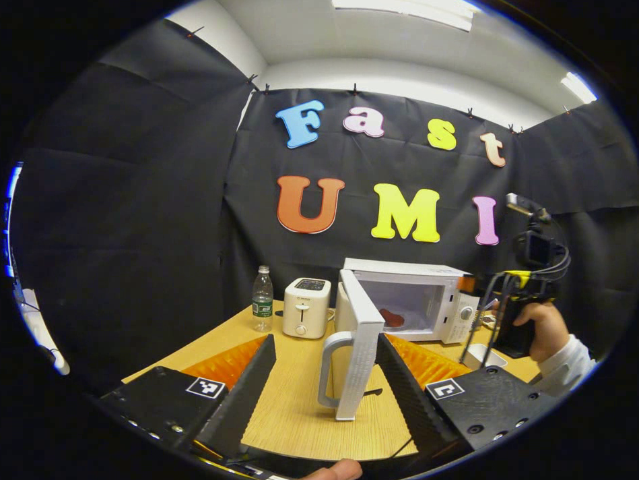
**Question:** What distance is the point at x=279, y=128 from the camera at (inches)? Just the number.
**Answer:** 37.5

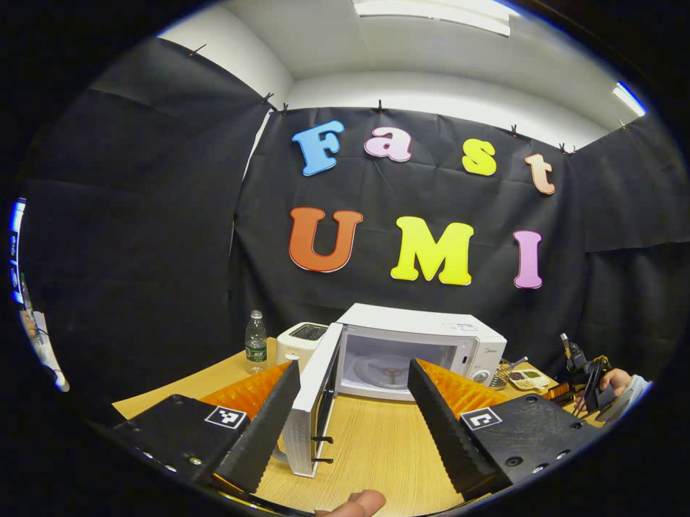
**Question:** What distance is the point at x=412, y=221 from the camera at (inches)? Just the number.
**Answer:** 34.6

